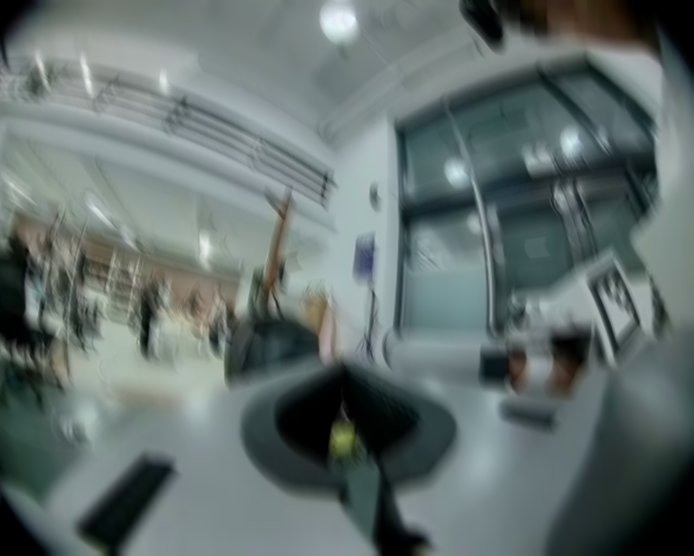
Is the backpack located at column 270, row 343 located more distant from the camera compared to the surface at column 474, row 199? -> nope
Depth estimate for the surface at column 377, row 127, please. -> 249 cm
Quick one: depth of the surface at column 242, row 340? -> 39 cm
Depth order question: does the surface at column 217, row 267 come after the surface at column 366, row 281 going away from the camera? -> yep
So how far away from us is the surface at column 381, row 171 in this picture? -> 221 cm
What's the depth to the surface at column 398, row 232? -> 210 cm
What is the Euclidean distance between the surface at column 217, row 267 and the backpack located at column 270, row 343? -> 604 cm
